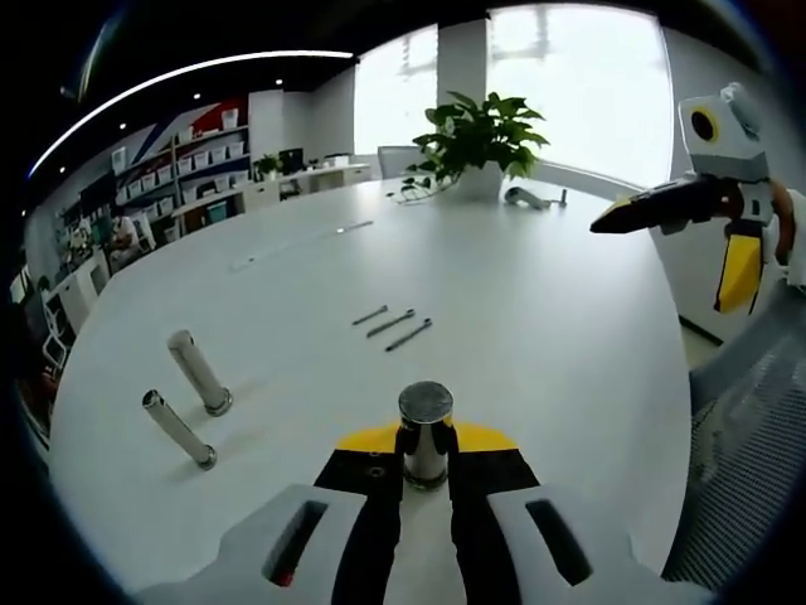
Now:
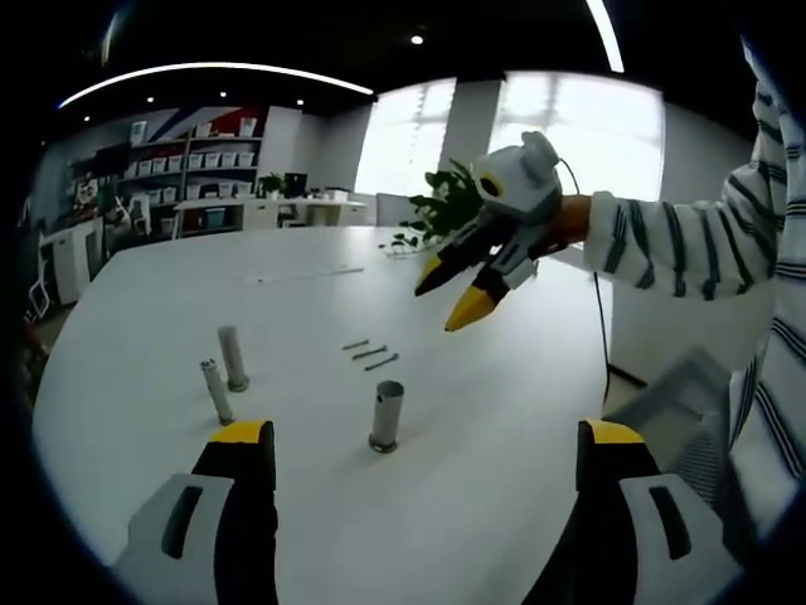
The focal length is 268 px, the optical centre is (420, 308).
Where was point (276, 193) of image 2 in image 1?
[273, 173]
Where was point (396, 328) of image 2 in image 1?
[421, 284]
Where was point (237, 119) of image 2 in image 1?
[218, 114]
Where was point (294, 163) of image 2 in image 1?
[286, 140]
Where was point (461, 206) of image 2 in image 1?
[471, 139]
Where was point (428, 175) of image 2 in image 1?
[429, 112]
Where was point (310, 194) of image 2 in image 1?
[309, 166]
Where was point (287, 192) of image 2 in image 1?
[285, 169]
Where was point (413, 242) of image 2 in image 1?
[426, 184]
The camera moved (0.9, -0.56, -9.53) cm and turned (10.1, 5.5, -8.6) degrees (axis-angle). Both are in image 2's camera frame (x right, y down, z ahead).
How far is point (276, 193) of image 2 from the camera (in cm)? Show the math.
Same point in image 1: (273, 173)
Lens distortion: too large to triangulate
Depth ≈ 270.9 cm
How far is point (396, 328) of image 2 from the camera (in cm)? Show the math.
Same point in image 1: (421, 284)
Lens distortion: small
Without the rotation = (421, 284) rotated by (-10.1, -5.5, 8.6) degrees = (395, 330)
Shift in y = 330 − 328 = 2 px, too small to triangulate
Depth ≈ 40.1 cm
